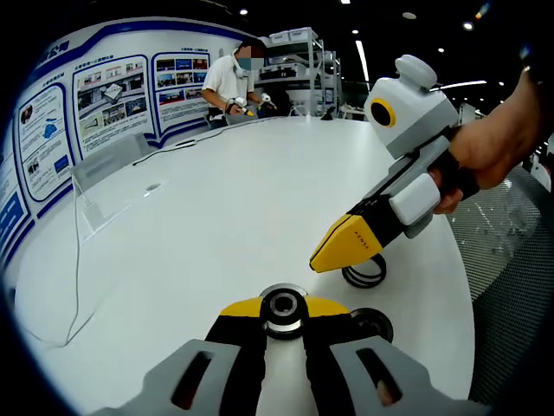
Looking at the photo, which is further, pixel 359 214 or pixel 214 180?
pixel 214 180

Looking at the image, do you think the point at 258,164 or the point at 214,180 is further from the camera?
the point at 258,164

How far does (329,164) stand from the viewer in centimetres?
39.7

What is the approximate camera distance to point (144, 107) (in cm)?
136.3

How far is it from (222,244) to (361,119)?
227.16 inches

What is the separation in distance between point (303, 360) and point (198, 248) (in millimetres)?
164

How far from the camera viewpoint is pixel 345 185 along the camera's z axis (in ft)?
1.00

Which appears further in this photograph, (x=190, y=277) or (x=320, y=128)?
(x=320, y=128)

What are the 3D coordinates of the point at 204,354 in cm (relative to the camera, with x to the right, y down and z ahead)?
(-3.0, 5.5, 5.1)

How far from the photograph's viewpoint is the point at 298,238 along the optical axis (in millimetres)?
206

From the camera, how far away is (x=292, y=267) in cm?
17.2

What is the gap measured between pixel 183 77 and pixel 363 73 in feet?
16.96

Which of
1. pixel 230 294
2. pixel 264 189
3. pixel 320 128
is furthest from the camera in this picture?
pixel 320 128

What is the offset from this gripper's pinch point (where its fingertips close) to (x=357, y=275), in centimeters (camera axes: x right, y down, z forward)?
(6.8, 0.1, 4.2)

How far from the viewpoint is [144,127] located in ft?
4.83

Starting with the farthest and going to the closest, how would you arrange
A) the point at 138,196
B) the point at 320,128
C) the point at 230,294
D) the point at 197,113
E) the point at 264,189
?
1. the point at 197,113
2. the point at 320,128
3. the point at 138,196
4. the point at 264,189
5. the point at 230,294

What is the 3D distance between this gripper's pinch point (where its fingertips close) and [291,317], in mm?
14

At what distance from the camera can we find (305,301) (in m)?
0.11

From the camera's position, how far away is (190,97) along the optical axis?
185.4 centimetres

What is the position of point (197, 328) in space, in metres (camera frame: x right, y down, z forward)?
(-0.069, 0.096, 0.118)

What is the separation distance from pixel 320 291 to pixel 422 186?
117mm

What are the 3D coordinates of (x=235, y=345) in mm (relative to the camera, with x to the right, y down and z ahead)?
(-19, 55, 60)

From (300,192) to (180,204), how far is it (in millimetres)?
207

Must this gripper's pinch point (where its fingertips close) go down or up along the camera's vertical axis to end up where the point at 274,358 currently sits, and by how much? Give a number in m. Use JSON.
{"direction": "down", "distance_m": 0.045}

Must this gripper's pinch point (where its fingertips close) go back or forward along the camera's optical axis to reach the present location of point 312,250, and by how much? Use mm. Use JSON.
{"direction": "forward", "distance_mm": 75}

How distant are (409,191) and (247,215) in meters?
0.20

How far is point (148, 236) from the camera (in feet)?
0.71
